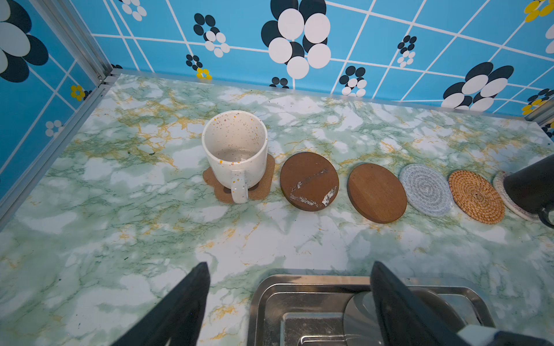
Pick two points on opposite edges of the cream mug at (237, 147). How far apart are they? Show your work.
True span ~ 11.4 cm
Opposite edges: (225, 112), (252, 186)
Span in the image = sqrt((252 - 225)**2 + (186 - 112)**2) = 79 px
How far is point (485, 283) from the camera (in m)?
0.307
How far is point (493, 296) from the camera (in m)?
0.299
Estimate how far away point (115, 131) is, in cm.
36.9
